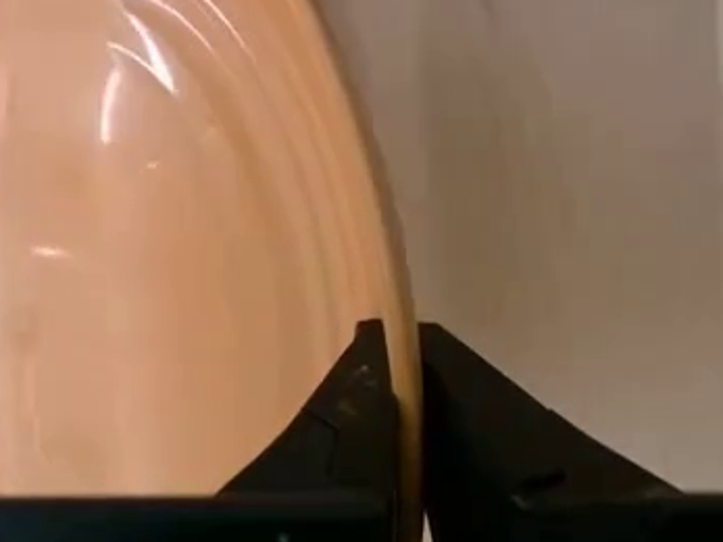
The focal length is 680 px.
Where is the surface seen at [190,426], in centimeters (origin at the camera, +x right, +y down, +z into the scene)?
(-3.8, 3.4, 14.9)

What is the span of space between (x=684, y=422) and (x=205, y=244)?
0.557 ft

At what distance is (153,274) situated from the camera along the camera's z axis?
5.88 inches

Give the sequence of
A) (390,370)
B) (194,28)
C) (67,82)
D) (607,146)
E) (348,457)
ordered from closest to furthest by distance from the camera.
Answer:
(348,457) < (390,370) < (194,28) < (67,82) < (607,146)

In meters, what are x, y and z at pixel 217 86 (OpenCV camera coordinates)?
(-0.029, -0.037, 0.132)

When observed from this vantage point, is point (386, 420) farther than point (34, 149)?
No

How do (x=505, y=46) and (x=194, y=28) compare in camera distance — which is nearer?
(x=194, y=28)

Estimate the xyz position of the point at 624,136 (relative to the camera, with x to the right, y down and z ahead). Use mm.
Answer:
(85, -44, 219)

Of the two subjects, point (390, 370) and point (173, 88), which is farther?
point (173, 88)

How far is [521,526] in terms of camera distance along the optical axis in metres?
0.06

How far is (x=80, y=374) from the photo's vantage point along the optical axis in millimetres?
161

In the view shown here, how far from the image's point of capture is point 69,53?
14.9 centimetres

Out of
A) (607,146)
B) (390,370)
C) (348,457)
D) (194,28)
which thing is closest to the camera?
(348,457)

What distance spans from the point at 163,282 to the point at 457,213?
12.6 cm

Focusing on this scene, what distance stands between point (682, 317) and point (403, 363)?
0.537 feet

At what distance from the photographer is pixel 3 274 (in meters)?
0.17

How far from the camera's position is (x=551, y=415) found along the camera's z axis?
0.07 metres

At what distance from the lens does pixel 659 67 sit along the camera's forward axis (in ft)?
0.70

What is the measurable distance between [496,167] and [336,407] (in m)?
0.18

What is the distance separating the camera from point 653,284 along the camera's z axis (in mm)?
222

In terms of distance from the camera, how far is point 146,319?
5.97 inches

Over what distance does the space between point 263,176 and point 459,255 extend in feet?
0.42
